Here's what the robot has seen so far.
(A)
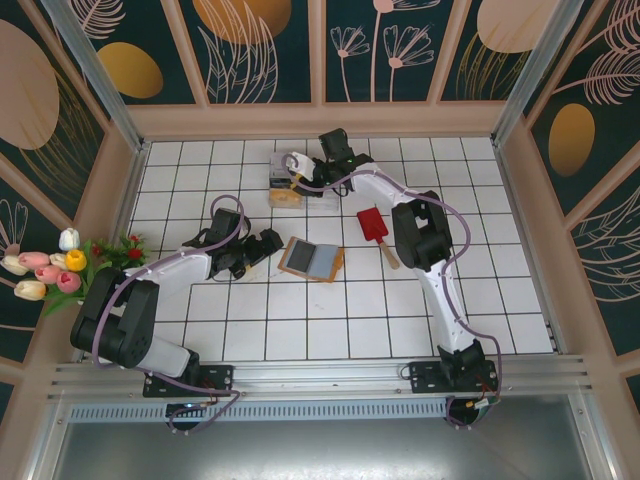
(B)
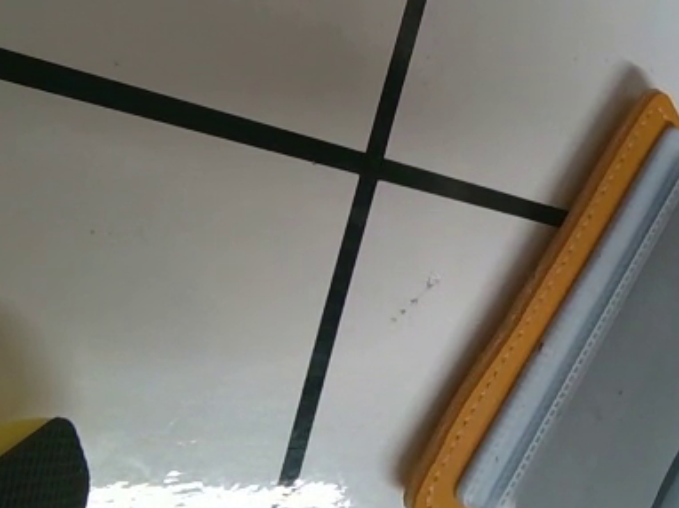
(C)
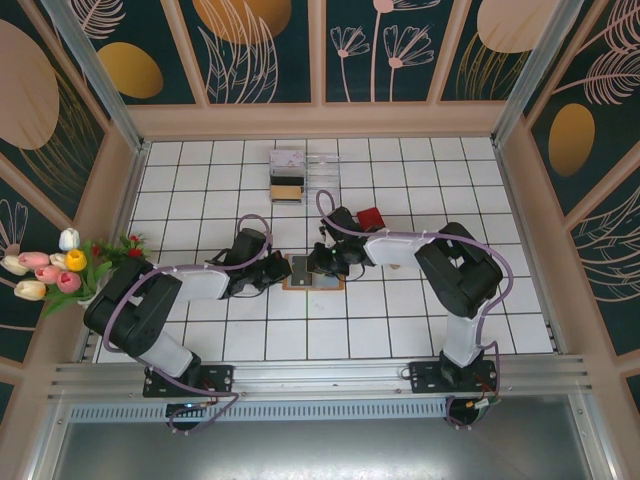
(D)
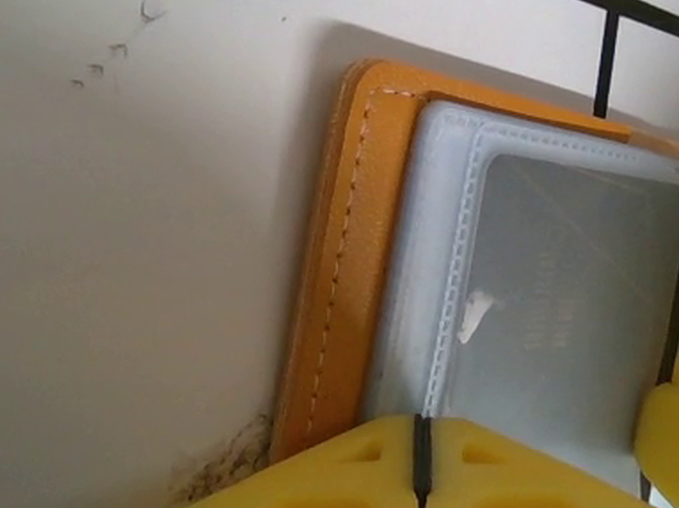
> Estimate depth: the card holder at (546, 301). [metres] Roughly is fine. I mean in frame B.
0.14
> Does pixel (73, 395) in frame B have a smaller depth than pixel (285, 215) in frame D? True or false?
False.
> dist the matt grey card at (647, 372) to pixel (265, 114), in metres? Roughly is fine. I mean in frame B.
0.11
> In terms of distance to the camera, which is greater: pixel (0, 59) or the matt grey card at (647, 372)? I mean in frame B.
matt grey card at (647, 372)
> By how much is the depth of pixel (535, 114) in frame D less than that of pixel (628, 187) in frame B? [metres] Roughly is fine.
0.05
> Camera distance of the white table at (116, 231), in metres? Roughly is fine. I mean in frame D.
0.08
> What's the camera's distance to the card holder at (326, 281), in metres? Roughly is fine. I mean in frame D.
0.09
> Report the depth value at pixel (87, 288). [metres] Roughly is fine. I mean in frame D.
0.08
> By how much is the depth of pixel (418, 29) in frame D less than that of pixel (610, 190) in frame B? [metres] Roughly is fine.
0.05
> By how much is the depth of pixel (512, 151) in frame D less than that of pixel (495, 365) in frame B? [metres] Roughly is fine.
0.05
